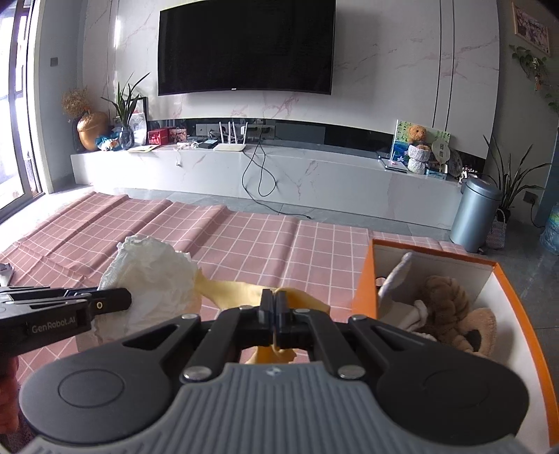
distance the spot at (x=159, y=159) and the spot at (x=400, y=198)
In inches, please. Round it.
61 in
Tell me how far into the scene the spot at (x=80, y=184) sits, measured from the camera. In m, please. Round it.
Depth: 1.90 m.
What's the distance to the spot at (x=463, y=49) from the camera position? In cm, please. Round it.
The spot at (x=463, y=49) sits about 99 cm away.
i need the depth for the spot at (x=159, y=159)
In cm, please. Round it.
160 cm from the camera.
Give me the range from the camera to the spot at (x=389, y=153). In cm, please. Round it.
I'd estimate 152 cm.
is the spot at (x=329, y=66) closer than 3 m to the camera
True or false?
True.
